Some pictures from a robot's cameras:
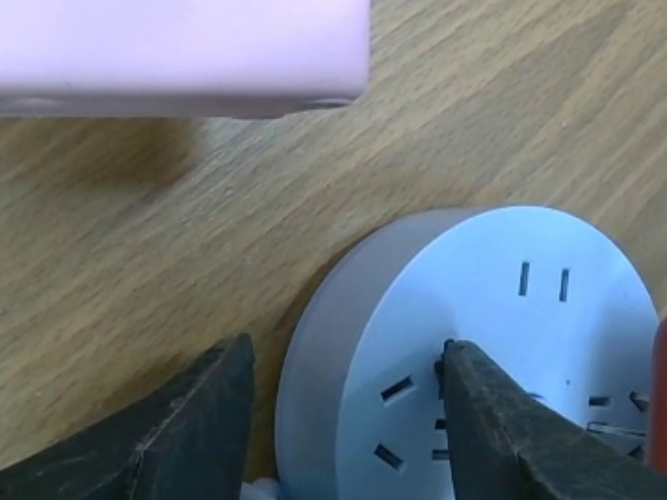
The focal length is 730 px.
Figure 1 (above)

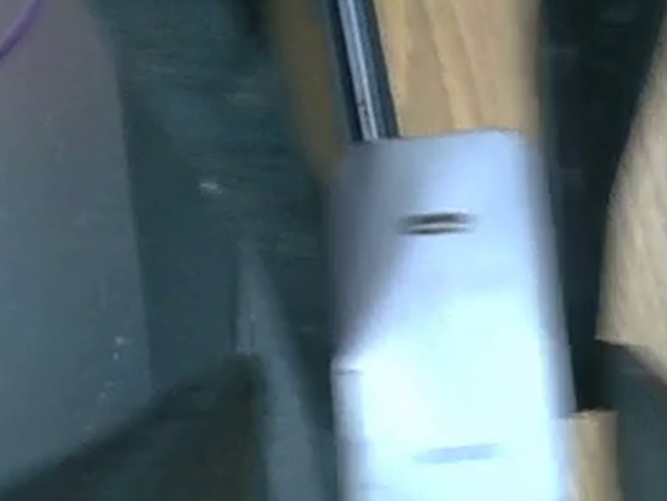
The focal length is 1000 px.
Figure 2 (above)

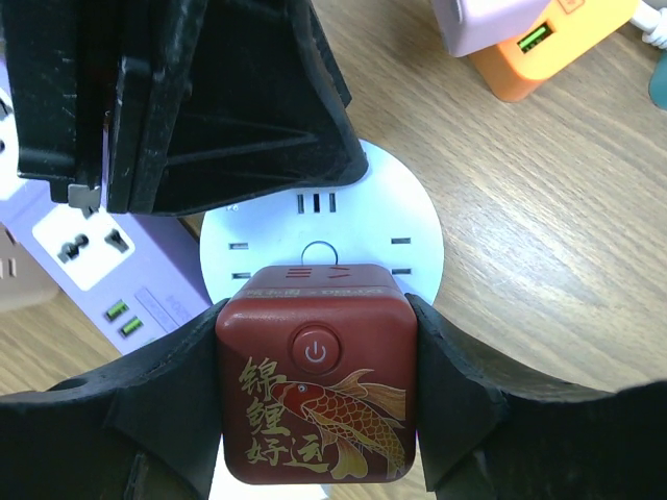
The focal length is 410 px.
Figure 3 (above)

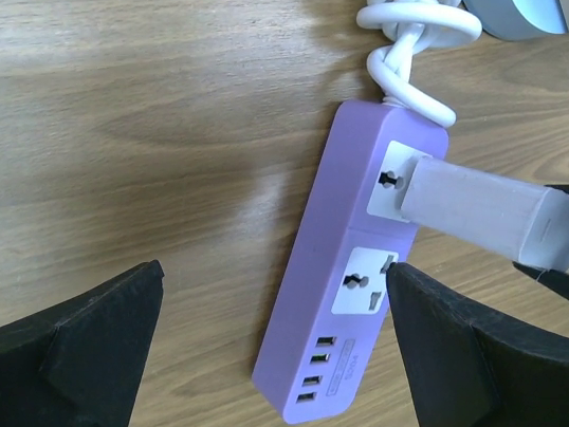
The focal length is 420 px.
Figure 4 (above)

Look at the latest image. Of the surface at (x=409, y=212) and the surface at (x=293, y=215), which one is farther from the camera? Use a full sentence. Of the surface at (x=293, y=215) and the surface at (x=409, y=212), the one farther from the camera is the surface at (x=293, y=215).
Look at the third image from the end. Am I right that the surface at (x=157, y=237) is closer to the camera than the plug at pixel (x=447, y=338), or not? no
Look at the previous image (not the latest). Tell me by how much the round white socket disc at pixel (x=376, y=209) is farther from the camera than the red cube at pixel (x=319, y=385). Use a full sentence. The distance from the camera to the round white socket disc at pixel (x=376, y=209) exceeds that to the red cube at pixel (x=319, y=385) by 0.049 meters.
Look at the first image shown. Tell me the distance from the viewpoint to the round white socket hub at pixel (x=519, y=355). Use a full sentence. Along the camera's viewing axis, the round white socket hub at pixel (x=519, y=355) is 0.158 meters out.
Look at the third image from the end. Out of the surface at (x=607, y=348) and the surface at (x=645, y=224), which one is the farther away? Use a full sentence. Of the surface at (x=607, y=348) and the surface at (x=645, y=224), the one with the larger depth is the surface at (x=645, y=224).
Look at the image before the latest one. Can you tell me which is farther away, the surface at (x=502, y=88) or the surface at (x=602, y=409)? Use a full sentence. Seen from the camera, of the surface at (x=502, y=88) and the surface at (x=602, y=409) the further one is the surface at (x=502, y=88).
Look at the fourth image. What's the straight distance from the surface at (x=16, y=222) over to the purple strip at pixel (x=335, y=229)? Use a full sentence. The direct distance between the surface at (x=16, y=222) and the purple strip at pixel (x=335, y=229) works out to 0.131 meters.
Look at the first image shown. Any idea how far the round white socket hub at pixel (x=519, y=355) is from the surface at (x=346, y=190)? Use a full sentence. The direct distance between the round white socket hub at pixel (x=519, y=355) and the surface at (x=346, y=190) works out to 0.056 meters.
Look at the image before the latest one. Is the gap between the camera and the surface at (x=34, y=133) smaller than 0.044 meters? no
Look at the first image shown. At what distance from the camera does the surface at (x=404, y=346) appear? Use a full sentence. The distance from the camera to the surface at (x=404, y=346) is 0.145 meters.
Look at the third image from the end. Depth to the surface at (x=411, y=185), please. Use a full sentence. In camera coordinates, the surface at (x=411, y=185) has a depth of 0.142 meters.
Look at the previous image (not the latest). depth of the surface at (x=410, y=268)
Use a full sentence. The surface at (x=410, y=268) is at a depth of 0.162 meters.
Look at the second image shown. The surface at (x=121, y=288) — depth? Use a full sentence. The camera depth at the surface at (x=121, y=288) is 0.471 meters.
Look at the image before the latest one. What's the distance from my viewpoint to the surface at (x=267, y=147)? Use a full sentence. Along the camera's viewing axis, the surface at (x=267, y=147) is 0.114 meters out.
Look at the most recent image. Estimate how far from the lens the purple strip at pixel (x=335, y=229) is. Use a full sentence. By my estimate, the purple strip at pixel (x=335, y=229) is 0.185 meters from the camera.
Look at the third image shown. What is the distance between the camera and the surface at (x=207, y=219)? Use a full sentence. The estimated depth of the surface at (x=207, y=219) from the camera is 0.164 meters.
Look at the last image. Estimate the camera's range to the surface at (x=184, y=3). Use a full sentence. Relative to the camera, the surface at (x=184, y=3) sits at a depth of 0.167 meters.
